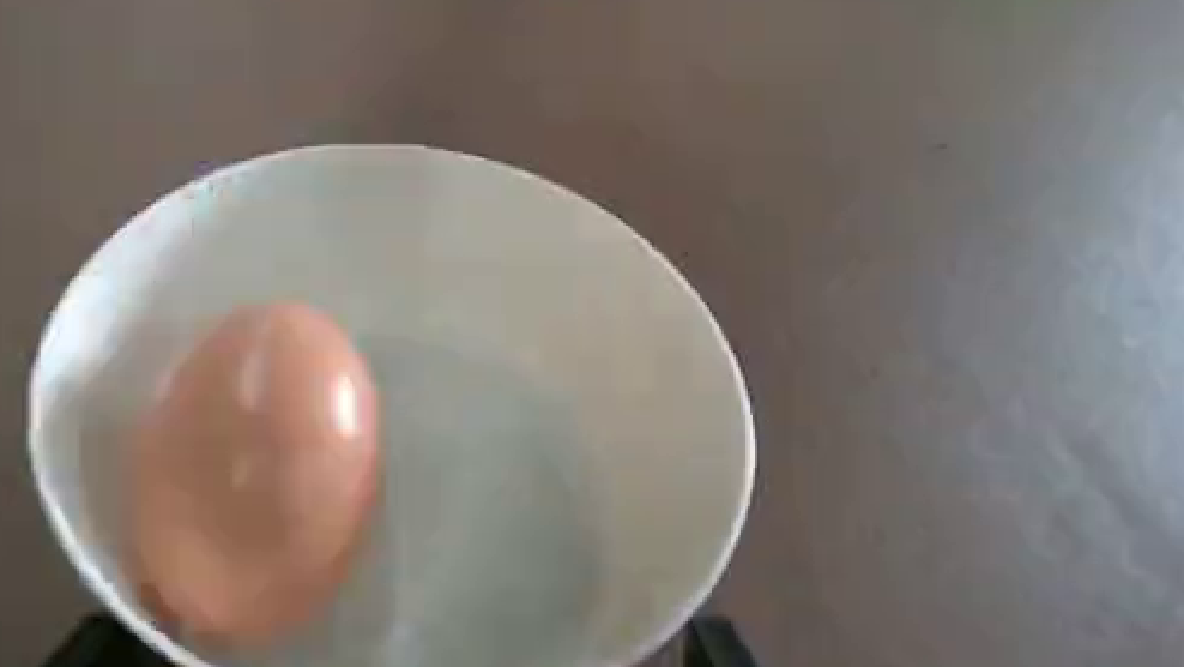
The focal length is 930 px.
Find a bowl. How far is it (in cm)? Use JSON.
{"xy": [641, 341], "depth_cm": 18.4}
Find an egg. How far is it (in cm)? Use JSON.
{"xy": [255, 466], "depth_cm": 14.7}
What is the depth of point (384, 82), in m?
0.288
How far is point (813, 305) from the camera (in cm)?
24.8
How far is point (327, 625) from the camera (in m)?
0.169
